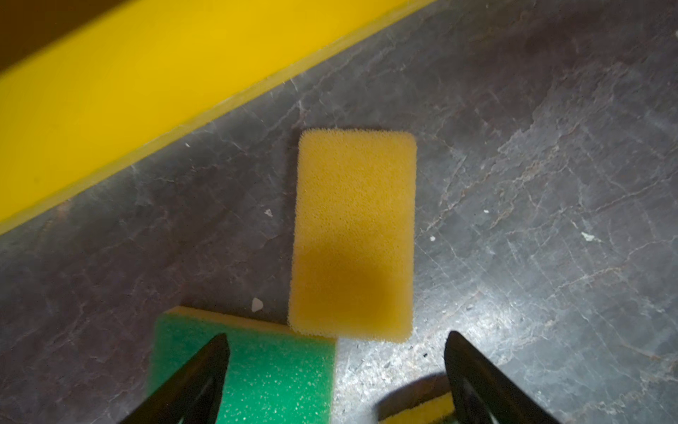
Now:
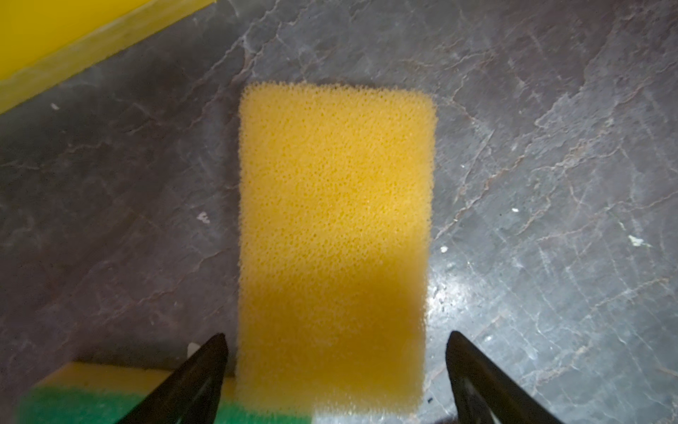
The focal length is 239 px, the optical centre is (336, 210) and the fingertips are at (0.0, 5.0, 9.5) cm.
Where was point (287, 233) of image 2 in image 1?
[323, 217]
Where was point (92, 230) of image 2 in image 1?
[200, 219]
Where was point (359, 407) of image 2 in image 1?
[368, 334]
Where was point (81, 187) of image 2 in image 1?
[197, 192]
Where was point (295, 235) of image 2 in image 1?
[328, 218]
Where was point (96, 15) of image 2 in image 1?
[219, 95]
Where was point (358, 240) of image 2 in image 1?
[367, 221]
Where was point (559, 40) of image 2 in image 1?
[511, 94]
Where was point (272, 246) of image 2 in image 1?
[314, 224]
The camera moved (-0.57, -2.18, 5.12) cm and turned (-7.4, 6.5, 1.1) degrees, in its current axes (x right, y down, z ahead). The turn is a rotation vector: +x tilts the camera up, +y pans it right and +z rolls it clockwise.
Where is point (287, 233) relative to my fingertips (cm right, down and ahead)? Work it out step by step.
In image 1: (323, 217)
Lens distortion: small
With the camera's turn undone = (323, 217) rotated by (7.4, -6.5, -1.1) degrees = (295, 186)
Disparity in y = 186 - 233 = -47 px
Pixels from centre = 186 - 210 = -24 px
Depth = (focal length * move down - pixels from centre * move ahead) / disparity = (239 * (-2.18) - (-24) * 5.12) / (-47) = (-521.02 - (-122.88)) / (-47) = -398.14 / (-47) = 8.5 cm
Right of the camera = (x - centre x) * depth / focal length = (287 - 336) * 8.5 / 239 = -1.7 cm
Down from the camera = (y - centre y) * depth / focal length = (233 - 210) * 8.5 / 239 = 0.8 cm
Offset = (right, down, depth) - fingertips = (-1.7, 0.8, 8.5) - (0.0, 5.0, 9.5) = (-1.7, -4.2, -1.0) cm
Would closing now pinch that exact spot? no
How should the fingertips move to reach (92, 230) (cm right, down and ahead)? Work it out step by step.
In image 1: (200, 219)
Lens distortion: small
With the camera's turn undone = (200, 219) rotated by (7.4, -6.5, -1.1) degrees = (161, 191)
Disparity in x = 161 - 92 = 69 px
Pixels from centre = 161 - 336 = -175 px
Depth = (focal length * move right - pixels from centre * move ahead) / disparity = (239 * (-0.57) - (-175) * 5.12) / 69 = (-136.23 - (-896)) / 69 = 759.77 / 69 = 11.0 cm
Right of the camera = (x - centre x) * depth / focal length = (92 - 336) * 11.0 / 239 = -11.2 cm
Down from the camera = (y - centre y) * depth / focal length = (230 - 210) * 11.0 / 239 = 0.9 cm
Offset = (right, down, depth) - fingertips = (-11.2, 0.9, 11.0) - (0.0, 5.0, 9.5) = (-11.2, -4.1, 1.5) cm
Would closing now pinch that exact spot? no
